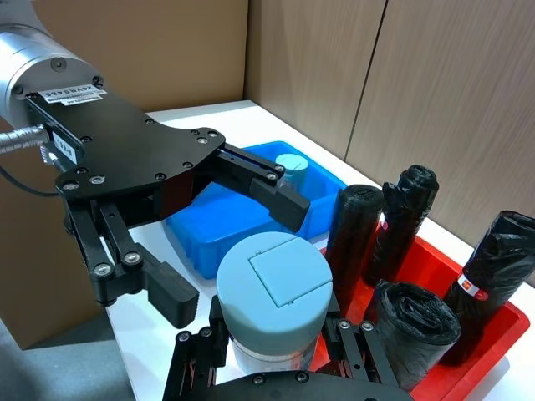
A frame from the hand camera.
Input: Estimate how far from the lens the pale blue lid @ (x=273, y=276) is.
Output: 0.131m.
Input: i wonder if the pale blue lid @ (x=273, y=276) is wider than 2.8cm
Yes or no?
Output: Yes.
